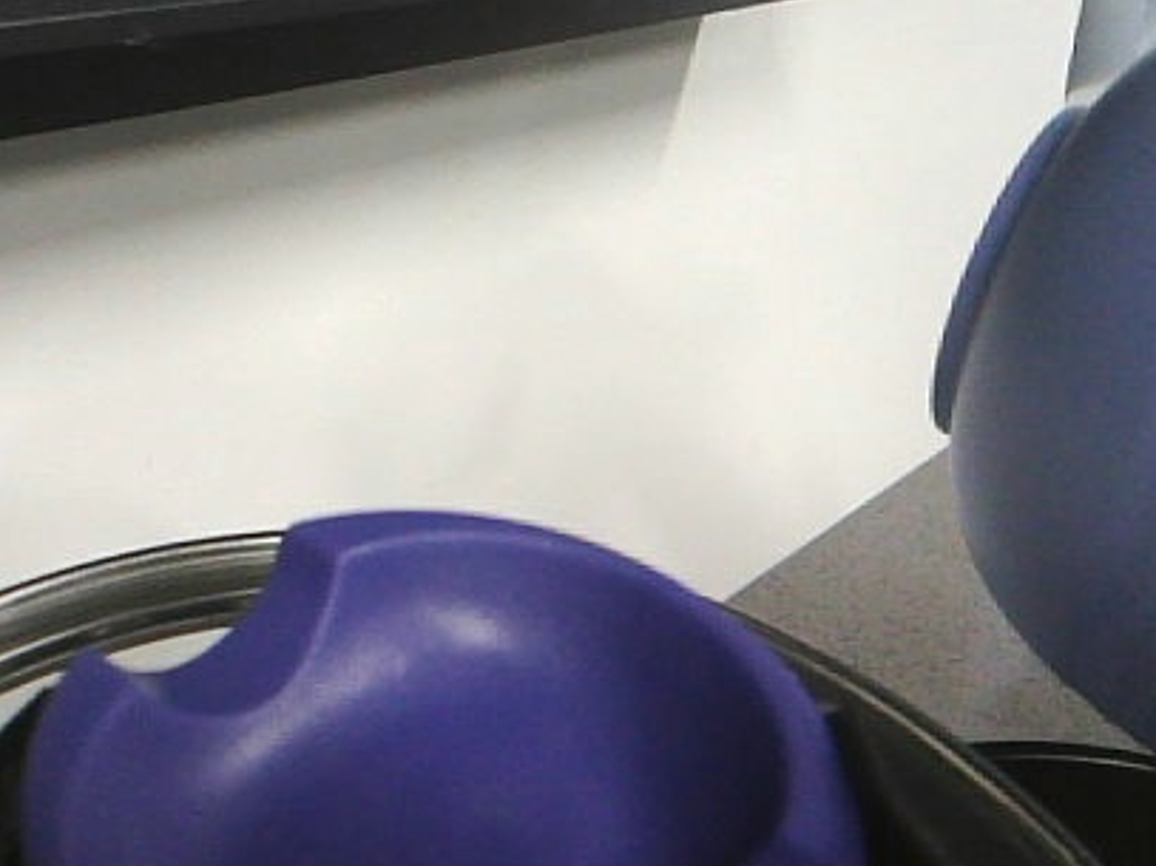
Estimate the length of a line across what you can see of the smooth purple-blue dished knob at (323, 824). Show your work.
Real span ≈ 5.6 cm
Edges: (26, 824), (856, 824)
Span in the image = 856 - 26 = 830 px
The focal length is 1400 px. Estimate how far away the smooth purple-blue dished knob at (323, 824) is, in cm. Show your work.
Depth = focal length * real span / span in the image = 1400 * 5.6 / 830 = 9.4 cm
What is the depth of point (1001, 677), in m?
0.62
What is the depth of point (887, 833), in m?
0.09
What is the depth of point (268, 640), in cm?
10.5
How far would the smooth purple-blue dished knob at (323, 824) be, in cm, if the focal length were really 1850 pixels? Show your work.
Depth = focal length * real span / span in the image = 1850 * 5.6 / 830 = 12.5 cm
